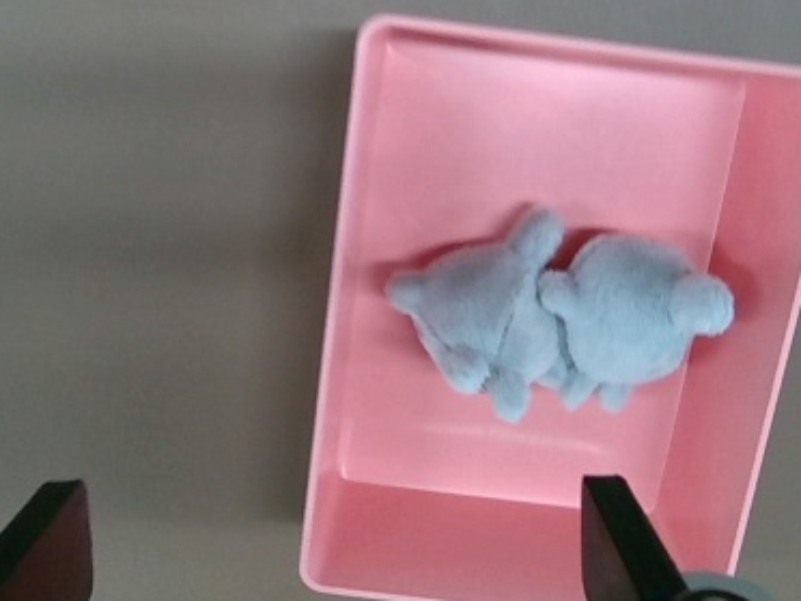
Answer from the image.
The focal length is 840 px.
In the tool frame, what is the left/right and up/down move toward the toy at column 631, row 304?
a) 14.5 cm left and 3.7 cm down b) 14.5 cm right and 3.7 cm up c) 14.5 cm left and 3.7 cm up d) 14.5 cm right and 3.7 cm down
d

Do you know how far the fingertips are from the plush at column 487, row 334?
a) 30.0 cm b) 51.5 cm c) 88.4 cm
a

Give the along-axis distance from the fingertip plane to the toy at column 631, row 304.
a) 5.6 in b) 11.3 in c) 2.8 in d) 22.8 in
b

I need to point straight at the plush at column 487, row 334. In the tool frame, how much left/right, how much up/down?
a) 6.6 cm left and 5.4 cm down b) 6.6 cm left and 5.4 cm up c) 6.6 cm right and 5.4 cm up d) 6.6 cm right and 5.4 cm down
d

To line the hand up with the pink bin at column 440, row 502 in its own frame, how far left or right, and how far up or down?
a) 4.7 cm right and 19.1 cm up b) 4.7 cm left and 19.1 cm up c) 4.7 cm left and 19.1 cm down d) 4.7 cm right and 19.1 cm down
d

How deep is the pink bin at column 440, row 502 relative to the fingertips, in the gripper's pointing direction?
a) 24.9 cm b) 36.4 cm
b

